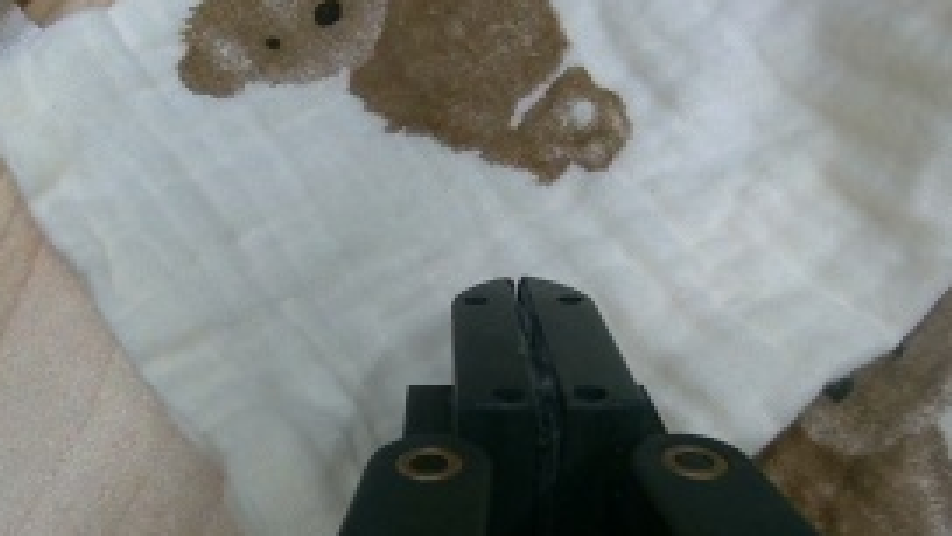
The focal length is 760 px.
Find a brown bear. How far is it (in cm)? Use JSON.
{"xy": [418, 15], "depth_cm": 12.7}
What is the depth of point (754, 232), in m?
0.108
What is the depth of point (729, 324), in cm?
10.3
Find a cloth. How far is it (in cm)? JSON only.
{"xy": [775, 131], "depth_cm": 11.4}
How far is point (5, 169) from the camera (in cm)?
11.7
